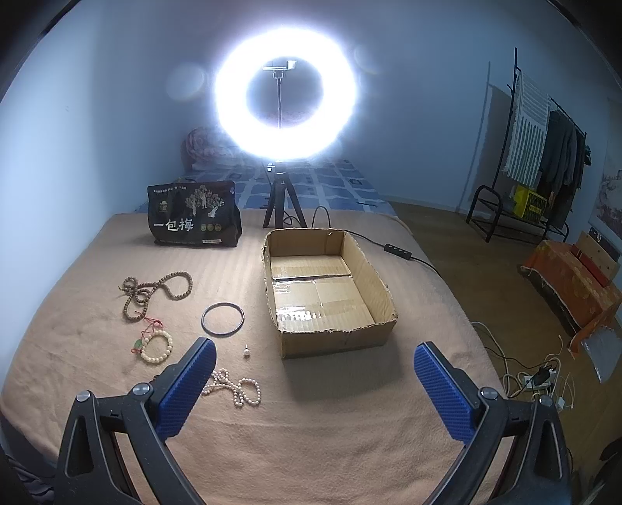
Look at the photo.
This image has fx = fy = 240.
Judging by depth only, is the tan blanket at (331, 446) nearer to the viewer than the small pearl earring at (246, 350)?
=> Yes
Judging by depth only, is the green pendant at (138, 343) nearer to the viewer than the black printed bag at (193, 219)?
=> Yes
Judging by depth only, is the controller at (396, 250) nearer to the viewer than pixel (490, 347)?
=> Yes
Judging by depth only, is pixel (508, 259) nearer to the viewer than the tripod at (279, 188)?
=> No
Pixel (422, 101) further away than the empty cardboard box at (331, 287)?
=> Yes
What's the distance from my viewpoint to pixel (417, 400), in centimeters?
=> Around 27.3 centimeters
